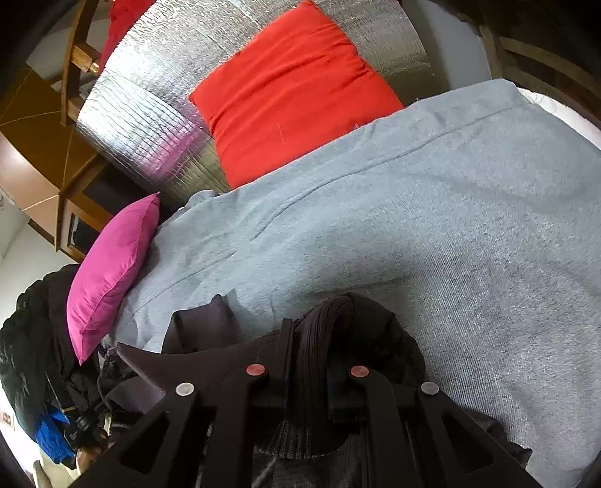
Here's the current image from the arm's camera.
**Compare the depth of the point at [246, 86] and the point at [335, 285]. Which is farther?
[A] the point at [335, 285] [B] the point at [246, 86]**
B

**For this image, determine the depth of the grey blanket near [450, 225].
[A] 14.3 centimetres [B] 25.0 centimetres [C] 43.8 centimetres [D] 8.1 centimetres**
A

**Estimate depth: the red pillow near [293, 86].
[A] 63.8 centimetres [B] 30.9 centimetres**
B

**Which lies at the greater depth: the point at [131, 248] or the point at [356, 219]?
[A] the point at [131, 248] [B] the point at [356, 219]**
A

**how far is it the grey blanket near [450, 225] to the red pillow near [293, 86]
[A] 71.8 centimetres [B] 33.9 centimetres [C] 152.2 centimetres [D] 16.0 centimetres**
B

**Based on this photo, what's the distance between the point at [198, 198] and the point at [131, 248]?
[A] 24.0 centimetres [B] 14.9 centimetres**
B

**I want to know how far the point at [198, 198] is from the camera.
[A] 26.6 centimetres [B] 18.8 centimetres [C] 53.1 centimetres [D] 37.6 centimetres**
D

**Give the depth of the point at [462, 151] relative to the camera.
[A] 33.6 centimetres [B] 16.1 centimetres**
B

